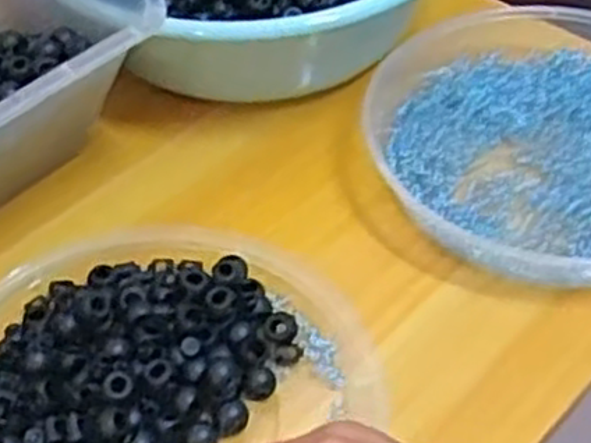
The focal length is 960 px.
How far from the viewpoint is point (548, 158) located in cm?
59.4

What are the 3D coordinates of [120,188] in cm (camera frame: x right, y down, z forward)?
(-10.7, -2.0, 58.2)

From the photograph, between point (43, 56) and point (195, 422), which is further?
point (43, 56)

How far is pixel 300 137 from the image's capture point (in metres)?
0.62

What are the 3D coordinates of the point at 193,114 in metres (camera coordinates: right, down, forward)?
(-0.068, -0.071, 0.634)

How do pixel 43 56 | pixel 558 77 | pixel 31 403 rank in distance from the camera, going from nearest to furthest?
pixel 31 403, pixel 43 56, pixel 558 77

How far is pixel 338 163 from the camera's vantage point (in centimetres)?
60.5

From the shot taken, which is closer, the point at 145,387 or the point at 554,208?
the point at 145,387

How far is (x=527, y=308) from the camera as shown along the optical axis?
1.727 ft

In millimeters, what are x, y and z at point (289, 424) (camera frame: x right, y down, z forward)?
(-3, 102, 482)

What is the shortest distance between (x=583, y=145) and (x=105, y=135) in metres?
0.30

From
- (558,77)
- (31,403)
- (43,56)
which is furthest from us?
(558,77)

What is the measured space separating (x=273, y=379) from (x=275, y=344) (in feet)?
0.07

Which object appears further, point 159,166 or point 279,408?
point 159,166

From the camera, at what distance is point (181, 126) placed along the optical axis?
24.78 inches

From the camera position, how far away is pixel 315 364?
49.5cm

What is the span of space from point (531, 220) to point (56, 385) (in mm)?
282

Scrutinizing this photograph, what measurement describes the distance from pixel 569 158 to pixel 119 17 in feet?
0.94

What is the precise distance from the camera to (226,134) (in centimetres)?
62.0

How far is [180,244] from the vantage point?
54.2 cm

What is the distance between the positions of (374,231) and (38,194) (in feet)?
0.68

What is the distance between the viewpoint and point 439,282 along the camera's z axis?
537 mm

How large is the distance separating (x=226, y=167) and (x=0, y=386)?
20.1cm
